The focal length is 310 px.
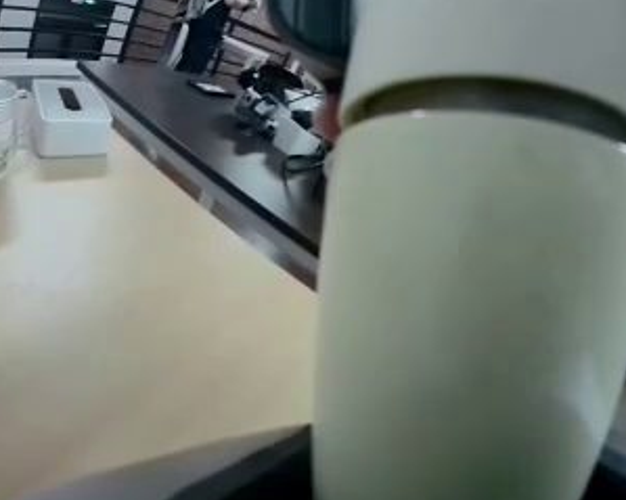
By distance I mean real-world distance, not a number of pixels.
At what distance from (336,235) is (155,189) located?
526mm

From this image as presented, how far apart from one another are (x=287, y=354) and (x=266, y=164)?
535mm

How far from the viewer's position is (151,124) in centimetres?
72.1

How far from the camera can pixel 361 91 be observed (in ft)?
0.217

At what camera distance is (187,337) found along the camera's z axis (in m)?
0.325

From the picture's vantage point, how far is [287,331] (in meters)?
0.384

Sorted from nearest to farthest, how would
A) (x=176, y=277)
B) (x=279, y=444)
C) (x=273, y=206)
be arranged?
1. (x=279, y=444)
2. (x=176, y=277)
3. (x=273, y=206)

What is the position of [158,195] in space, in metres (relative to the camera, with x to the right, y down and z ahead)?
(-0.243, -0.084, 0.506)

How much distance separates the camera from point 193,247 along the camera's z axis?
44.3cm

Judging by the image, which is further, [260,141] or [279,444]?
[260,141]

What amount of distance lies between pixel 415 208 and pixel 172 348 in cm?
31.7

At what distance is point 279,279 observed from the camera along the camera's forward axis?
1.510 feet

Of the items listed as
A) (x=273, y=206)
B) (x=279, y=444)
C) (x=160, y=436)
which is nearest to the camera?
(x=279, y=444)

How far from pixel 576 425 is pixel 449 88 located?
2.89 inches

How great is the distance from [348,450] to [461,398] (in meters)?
0.032

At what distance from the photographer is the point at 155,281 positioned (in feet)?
1.214

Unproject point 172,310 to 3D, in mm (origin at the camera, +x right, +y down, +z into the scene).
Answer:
(-152, 62, 347)

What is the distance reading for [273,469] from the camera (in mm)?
77

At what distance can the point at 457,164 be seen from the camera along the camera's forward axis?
0.154 feet

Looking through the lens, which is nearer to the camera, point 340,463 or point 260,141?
point 340,463

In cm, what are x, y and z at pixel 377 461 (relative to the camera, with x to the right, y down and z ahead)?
(1.1, 4.5, 5.8)

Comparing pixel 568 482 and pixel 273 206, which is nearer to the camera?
pixel 568 482

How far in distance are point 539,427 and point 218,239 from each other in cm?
47.5
